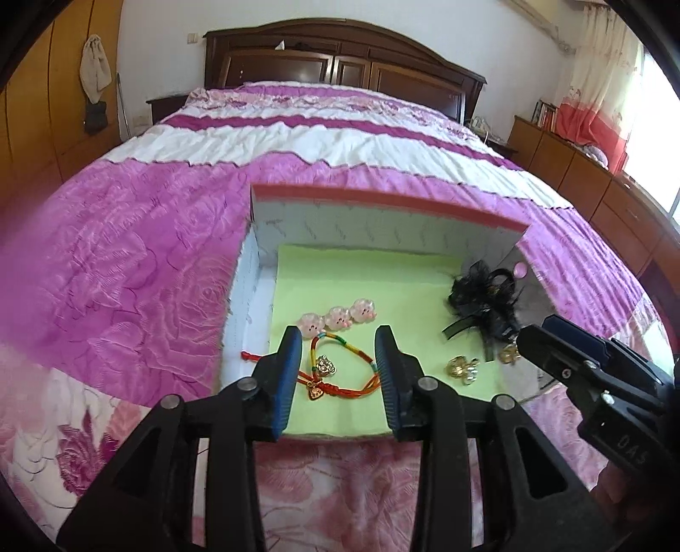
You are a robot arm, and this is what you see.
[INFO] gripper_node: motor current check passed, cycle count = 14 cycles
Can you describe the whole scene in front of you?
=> I'm in a bedroom, looking across a bed with a purple, pink and white floral cover and a dark wooden headboard. An open box with a light green lining sits on the bed, holding small accessories. Wooden cabinets and a bright window with curtains are off to the right.
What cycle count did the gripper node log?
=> The gripper node logged a count of 14 cycles.
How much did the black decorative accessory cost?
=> I can't tell what it cost from the photo.
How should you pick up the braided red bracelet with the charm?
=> I should pinch the cord gently and lift it slowly so that the charm doesn't snag on anything.
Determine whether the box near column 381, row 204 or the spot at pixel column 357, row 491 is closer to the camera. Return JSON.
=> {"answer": "spot at pixel column 357, row 491"}
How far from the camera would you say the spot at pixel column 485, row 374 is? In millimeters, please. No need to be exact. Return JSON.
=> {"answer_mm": 183}
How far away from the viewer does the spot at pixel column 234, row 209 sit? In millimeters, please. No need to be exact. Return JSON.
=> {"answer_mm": 281}
